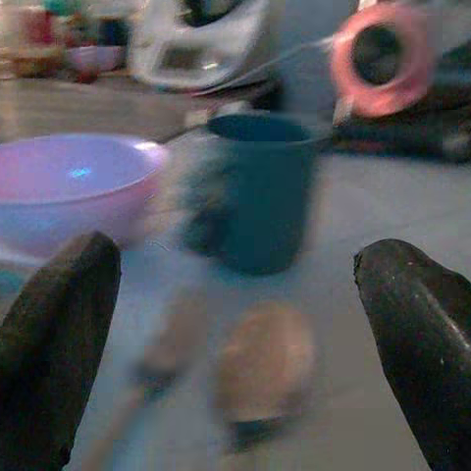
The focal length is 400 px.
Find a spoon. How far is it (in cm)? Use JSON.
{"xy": [267, 358], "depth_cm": 18.7}
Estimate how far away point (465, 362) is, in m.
0.061
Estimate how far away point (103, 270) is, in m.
0.088
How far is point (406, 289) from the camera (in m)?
0.077
